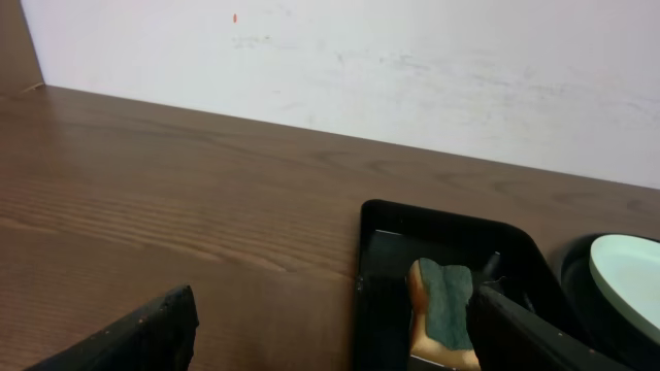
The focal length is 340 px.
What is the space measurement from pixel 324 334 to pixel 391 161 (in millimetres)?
338

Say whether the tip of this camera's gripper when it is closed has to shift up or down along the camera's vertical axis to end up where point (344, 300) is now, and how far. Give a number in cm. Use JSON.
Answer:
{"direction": "down", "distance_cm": 6.8}

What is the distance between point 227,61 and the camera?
562mm

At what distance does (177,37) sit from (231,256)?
41.9cm

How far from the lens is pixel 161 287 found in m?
0.280

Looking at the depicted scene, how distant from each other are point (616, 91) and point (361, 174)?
451mm

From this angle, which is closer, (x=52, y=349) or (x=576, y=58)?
(x=52, y=349)

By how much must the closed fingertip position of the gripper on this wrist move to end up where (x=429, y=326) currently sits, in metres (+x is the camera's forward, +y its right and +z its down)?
(0.157, 0.074, 0.072)

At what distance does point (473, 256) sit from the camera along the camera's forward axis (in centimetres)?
37.1

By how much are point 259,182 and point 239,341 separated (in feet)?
0.731

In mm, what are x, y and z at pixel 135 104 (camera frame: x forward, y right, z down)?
(587, -349, -144)

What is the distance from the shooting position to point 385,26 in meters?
0.520

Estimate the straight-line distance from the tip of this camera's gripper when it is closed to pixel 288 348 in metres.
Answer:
0.182

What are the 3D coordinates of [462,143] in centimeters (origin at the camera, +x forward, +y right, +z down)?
(60.9, 23.6, -7.8)

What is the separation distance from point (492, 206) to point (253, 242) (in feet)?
1.097

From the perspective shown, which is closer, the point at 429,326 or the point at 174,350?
the point at 174,350

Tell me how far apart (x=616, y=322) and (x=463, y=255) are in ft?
0.485

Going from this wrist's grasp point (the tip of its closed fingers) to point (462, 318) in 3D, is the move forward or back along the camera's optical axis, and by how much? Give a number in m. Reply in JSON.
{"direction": "forward", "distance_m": 0.167}

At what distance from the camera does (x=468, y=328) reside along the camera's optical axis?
3.79 inches

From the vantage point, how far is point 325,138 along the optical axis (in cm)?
58.3

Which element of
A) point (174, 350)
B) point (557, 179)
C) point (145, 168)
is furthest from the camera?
point (557, 179)

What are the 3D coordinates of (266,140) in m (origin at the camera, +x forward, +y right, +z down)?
(0.545, -0.108, -0.074)

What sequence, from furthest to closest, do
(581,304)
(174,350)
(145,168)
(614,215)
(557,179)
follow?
(557,179) > (614,215) > (145,168) > (581,304) > (174,350)

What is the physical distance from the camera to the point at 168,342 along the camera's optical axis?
81 millimetres

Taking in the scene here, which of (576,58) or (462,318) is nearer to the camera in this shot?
(462,318)

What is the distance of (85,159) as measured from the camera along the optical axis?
1.384 feet

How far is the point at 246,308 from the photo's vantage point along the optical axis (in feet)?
0.902
